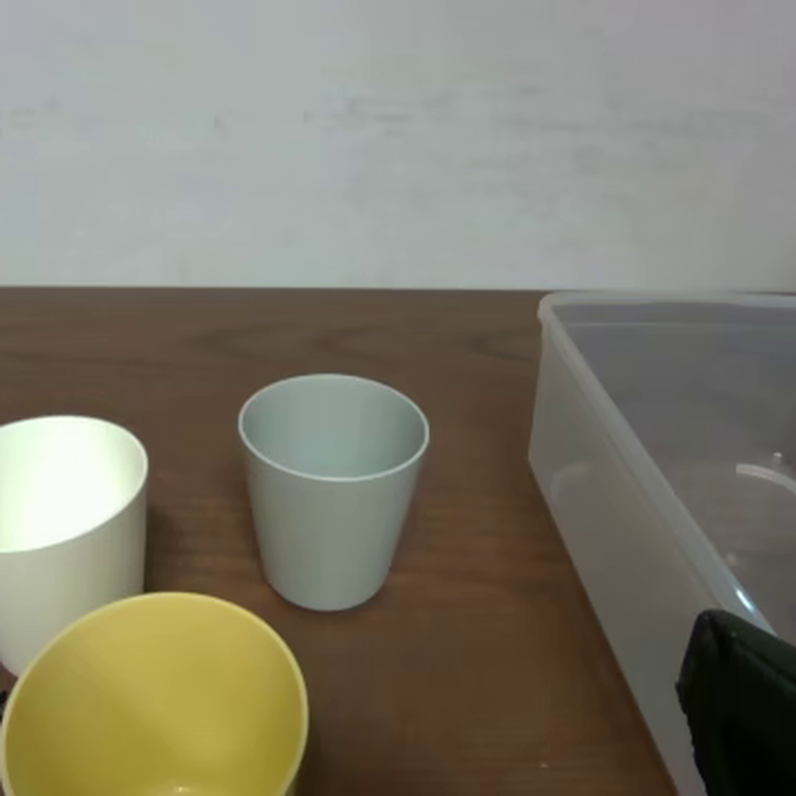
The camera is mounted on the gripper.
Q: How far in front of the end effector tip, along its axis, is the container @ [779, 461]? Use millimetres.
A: 289 mm more.
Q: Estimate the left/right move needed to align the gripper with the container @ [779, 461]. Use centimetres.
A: For the container @ [779, 461]: 26.6 cm to the right.
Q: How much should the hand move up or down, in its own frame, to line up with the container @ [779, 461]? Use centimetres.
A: The up/down move of the end effector in its own frame that lines it up with the container @ [779, 461] is 14.4 cm down.
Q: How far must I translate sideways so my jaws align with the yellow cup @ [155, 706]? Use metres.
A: 0.053 m to the left, approximately.
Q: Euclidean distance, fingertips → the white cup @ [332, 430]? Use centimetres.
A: 23.4 cm.
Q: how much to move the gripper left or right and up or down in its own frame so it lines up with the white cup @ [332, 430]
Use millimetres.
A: To center the white cup @ [332, 430] on the tool axis, the gripper moves 3 mm to the right and 85 mm down.
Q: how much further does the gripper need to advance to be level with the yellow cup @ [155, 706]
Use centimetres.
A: Looks like 9.0 cm.
